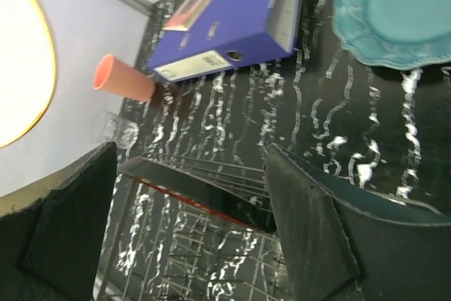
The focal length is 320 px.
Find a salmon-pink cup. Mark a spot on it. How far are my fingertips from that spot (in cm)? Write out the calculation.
Where the fingertips would meet: pixel (187, 149), depth ≈ 14.9 cm
Salmon-pink cup: pixel (117, 78), depth ≈ 72.2 cm
Forward = object depth − fingertip depth = 72.2 − 14.9 = 57.3 cm
Right of the fingertips ≈ -16.3 cm
Down from the fingertips ≈ -8.3 cm
Total distance = √(forward² + right² + down²) = √(57.3² + (-16.3)² + (-8.3)²) = 60.1 cm
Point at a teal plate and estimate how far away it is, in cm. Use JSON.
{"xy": [391, 21], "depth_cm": 37.5}
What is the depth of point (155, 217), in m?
0.61
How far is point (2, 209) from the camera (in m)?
0.07
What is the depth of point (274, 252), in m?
0.40
